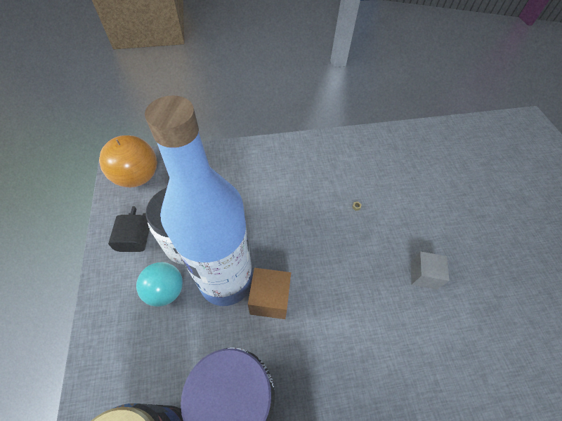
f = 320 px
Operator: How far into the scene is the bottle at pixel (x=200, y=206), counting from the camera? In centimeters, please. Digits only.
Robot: 25.6
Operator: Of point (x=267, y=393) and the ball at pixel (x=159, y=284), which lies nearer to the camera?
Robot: point (x=267, y=393)
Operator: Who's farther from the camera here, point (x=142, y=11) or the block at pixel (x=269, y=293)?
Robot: point (x=142, y=11)
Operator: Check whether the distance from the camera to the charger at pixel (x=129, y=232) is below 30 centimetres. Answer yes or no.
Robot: No
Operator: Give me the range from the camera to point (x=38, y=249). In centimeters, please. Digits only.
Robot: 130.5
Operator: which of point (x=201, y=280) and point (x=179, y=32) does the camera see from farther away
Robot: point (x=179, y=32)
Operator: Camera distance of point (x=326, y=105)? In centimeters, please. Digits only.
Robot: 182.1
